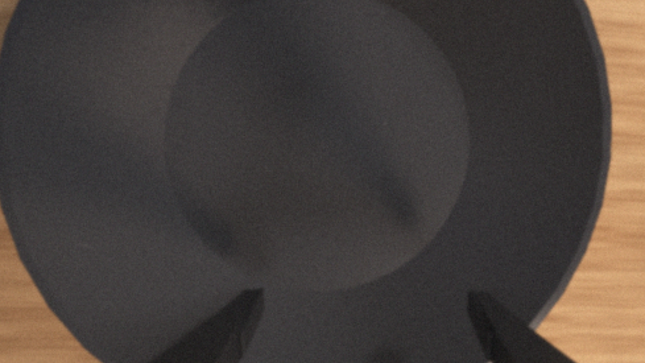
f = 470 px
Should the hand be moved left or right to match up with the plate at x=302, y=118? left
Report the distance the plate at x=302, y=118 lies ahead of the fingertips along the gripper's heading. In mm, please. roughly 20 mm
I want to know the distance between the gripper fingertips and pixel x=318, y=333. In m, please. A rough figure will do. roughly 0.03 m
